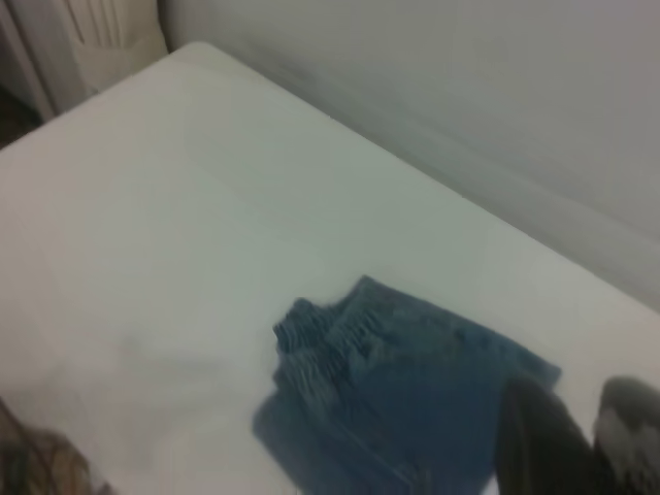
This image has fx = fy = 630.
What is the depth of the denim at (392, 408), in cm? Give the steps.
Physical size ≈ 24.2 cm
Opposite edges: (281, 360), (492, 451)
Apparent size = √((492 − 281)² + (451 − 360)²) = 230 px
Distance from the camera = focal length × physical size / apparent size = 630 × 24.2 / 230 = 66.3 cm
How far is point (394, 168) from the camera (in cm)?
92.7
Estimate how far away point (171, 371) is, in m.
0.720
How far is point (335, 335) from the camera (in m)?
0.687
